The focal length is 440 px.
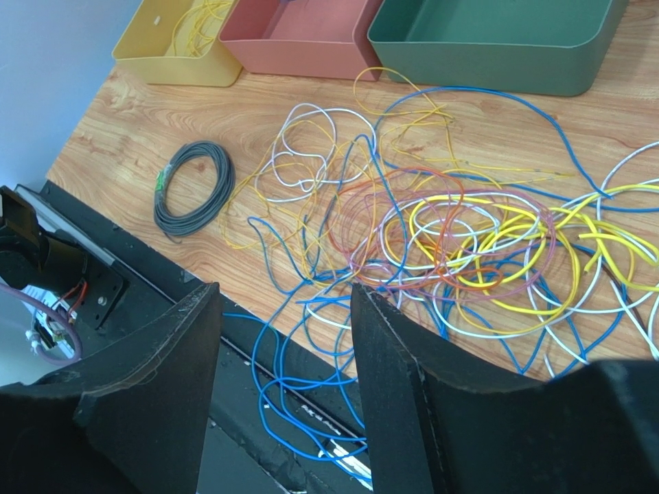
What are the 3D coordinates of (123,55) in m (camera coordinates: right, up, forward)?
(-0.300, 0.280, 0.615)

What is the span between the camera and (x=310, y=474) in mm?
343

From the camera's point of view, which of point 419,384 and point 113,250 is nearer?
point 419,384

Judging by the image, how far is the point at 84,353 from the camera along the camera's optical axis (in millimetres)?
496

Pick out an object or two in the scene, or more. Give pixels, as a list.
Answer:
- yellow tray (160,56)

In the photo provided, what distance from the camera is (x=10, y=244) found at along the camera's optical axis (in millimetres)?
435

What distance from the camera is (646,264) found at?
0.30 metres

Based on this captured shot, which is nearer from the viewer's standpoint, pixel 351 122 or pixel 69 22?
pixel 351 122

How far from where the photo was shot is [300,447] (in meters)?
0.35

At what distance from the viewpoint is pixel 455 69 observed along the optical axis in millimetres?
391

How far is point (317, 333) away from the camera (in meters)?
0.39

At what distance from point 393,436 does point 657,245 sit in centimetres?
29.7

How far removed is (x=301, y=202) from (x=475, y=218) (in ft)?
0.55

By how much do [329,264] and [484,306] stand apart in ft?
0.45

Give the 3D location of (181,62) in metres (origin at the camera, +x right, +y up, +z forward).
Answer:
(-0.187, 0.234, 0.540)

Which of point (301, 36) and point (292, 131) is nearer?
point (292, 131)

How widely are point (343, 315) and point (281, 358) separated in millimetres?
68

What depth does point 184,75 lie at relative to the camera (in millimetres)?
577
